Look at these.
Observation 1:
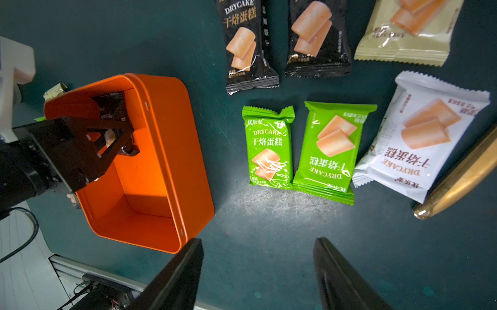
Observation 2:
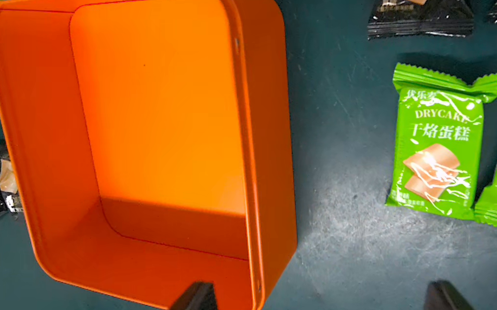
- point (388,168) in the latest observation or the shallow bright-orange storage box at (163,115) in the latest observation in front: point (388,168) in the latest observation
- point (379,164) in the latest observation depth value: 198 millimeters
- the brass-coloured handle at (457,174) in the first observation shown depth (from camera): 132 millimeters
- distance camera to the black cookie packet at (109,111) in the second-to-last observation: 241 millimeters
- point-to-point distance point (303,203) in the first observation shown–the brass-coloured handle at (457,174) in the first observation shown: 121 millimeters
